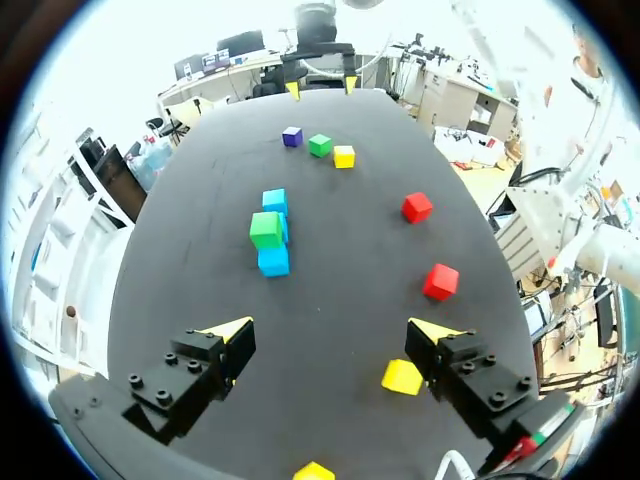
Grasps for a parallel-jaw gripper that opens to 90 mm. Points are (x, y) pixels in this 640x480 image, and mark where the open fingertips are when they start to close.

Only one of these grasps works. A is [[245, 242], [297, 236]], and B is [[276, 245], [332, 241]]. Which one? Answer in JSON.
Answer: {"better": "A", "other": "finger_hits_object"}

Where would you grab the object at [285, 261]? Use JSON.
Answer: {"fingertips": [[249, 249], [292, 242]]}

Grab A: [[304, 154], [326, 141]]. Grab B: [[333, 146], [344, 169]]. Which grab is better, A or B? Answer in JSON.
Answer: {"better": "A", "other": "slips"}

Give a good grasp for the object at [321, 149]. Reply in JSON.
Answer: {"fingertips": [[307, 143], [329, 158]]}

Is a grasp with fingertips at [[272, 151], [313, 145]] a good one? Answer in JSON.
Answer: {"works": false, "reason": "misses"}

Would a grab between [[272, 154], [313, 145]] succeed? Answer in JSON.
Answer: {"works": false, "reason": "misses"}

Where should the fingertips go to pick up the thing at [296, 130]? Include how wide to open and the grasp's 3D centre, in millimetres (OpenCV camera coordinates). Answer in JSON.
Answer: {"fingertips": [[273, 143], [312, 138]], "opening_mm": 83, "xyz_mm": [-76, -218, 398]}

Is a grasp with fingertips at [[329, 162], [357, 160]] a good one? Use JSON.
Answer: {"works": true}

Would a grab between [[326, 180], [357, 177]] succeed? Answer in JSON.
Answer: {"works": false, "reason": "misses"}

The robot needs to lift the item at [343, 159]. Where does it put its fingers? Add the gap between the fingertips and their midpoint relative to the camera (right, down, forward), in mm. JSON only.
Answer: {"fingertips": [[330, 164], [355, 159]], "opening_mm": 48, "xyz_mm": [24, -149, 355]}

